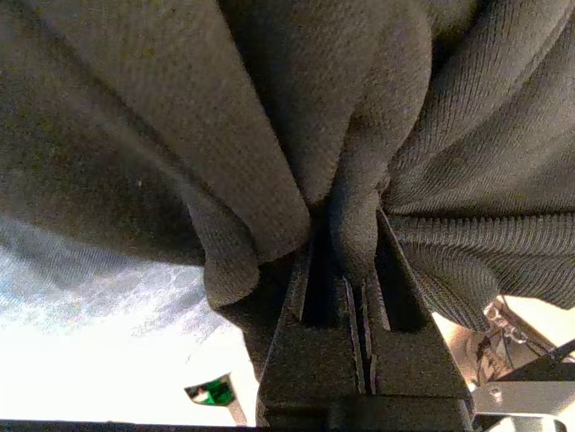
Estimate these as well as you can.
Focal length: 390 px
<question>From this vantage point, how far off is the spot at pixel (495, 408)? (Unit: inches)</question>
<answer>Around 10.7in.</answer>
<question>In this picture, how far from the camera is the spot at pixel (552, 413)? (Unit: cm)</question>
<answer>Around 25.7cm.</answer>
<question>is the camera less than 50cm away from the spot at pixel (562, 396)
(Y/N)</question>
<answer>Y</answer>
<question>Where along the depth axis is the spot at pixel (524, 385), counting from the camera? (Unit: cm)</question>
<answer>About 28.4cm from the camera.</answer>
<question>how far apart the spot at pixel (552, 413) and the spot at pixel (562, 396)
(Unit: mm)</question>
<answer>It's about 18mm.</answer>
